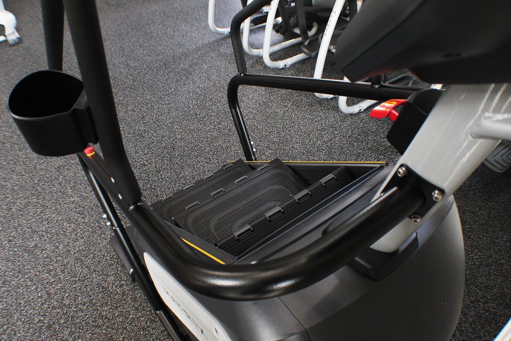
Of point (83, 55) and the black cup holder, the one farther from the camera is the black cup holder.
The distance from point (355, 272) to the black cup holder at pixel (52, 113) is 74 centimeters.
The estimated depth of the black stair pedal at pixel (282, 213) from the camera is 126 centimeters.
